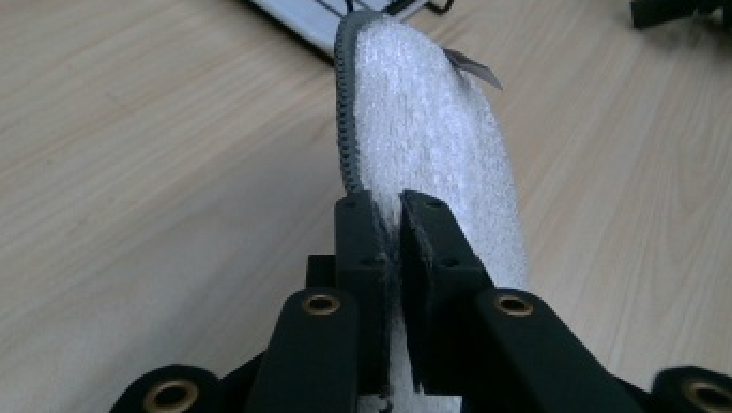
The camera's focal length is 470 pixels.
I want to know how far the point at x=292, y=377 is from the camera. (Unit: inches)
2.2in

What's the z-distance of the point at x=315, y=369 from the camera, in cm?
5.8cm

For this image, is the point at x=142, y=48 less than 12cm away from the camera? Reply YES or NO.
NO

